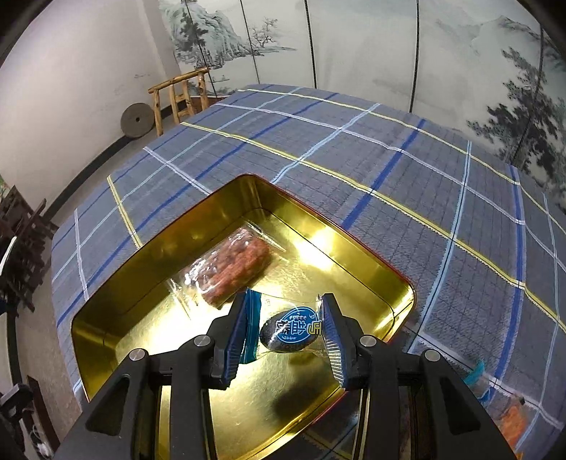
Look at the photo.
**How far away from the viewer does point 277,99 sit in centimetres?**
45.0

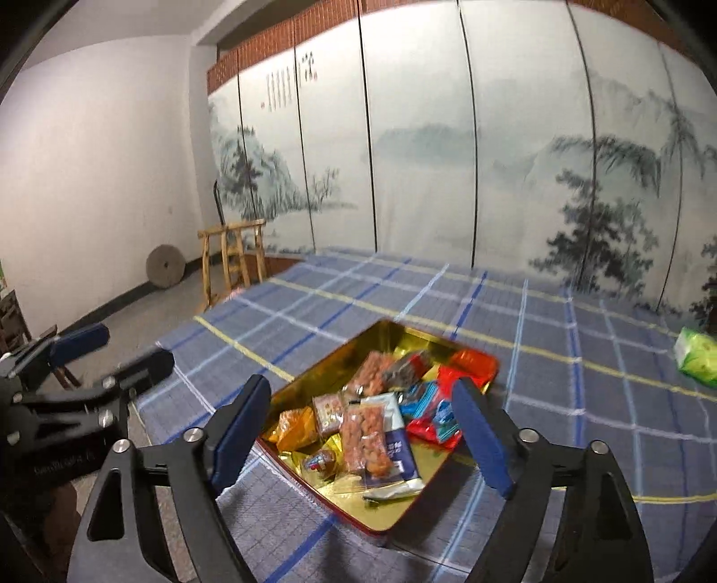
**How far away from the viewer does point 319,267 sit in centimetres?**
73.1

